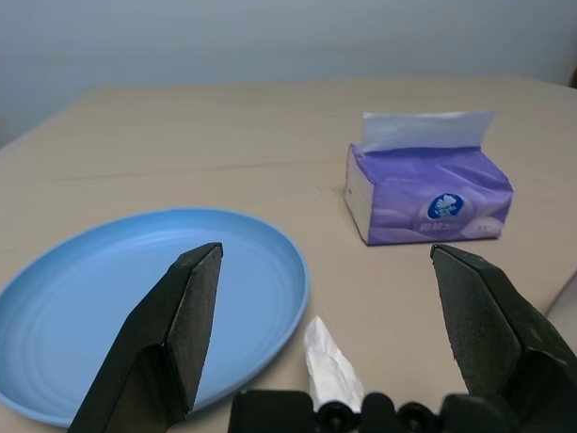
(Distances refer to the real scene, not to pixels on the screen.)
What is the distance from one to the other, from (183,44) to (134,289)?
112.1 cm

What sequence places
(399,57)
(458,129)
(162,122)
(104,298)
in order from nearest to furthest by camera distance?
(104,298)
(458,129)
(162,122)
(399,57)

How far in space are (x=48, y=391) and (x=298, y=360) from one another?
126 mm

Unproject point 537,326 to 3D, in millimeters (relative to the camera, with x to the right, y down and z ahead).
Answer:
(53, 23, 76)

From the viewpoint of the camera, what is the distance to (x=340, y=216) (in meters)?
0.354

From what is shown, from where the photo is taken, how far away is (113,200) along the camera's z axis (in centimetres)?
39.3

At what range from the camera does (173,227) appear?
1.020 ft

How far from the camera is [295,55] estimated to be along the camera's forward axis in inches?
48.42

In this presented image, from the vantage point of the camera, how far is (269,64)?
1.237 metres

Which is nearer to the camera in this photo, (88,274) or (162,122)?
(88,274)

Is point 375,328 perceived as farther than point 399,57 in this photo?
No

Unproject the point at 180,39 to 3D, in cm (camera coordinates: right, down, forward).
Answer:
(-34.1, -56.1, 116.6)

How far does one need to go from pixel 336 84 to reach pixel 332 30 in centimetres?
36.8

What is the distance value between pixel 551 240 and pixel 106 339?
0.349 metres

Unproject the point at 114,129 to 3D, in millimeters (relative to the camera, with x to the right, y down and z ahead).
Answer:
(-296, -149, 630)

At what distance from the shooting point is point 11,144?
572mm

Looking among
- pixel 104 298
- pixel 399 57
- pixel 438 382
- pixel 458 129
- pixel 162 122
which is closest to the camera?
pixel 438 382

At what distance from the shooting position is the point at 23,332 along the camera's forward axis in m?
0.212

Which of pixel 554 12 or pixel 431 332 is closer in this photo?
pixel 431 332

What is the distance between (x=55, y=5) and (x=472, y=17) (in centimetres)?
132.3

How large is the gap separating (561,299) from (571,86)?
174.4 cm

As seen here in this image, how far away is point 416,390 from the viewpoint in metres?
0.191

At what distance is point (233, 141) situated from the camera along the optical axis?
1.826 ft
